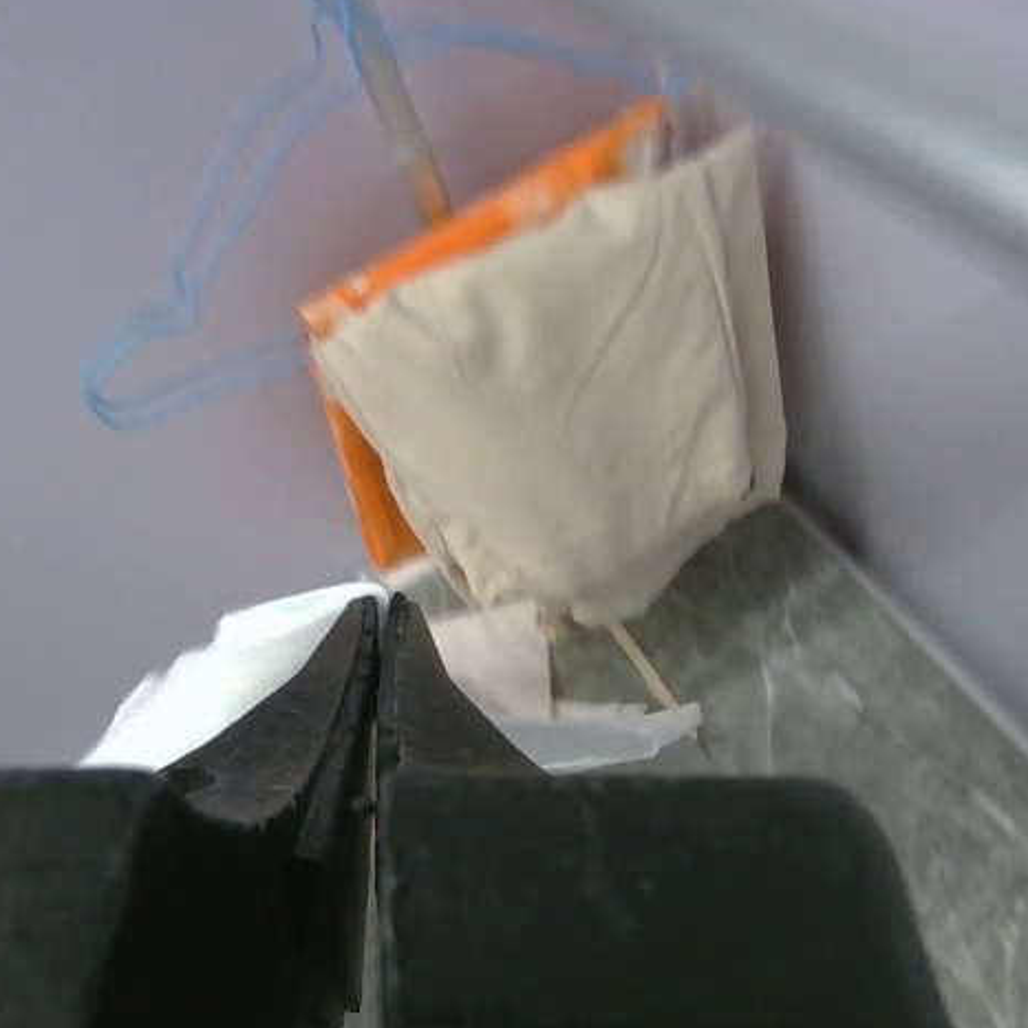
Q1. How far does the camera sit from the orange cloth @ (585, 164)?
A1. 51.0 cm

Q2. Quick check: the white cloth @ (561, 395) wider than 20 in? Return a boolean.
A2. false

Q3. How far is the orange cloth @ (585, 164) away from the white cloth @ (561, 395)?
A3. 14.0 cm

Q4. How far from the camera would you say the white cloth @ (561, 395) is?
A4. 49.7 cm

